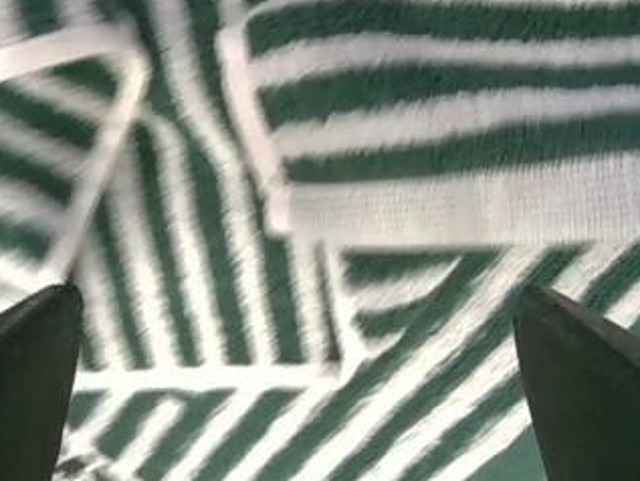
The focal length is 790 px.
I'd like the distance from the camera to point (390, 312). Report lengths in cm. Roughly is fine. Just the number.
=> 21
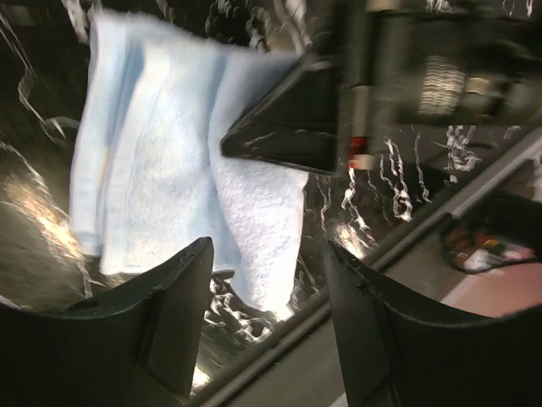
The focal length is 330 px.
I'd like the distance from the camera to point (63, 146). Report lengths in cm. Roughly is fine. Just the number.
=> 22
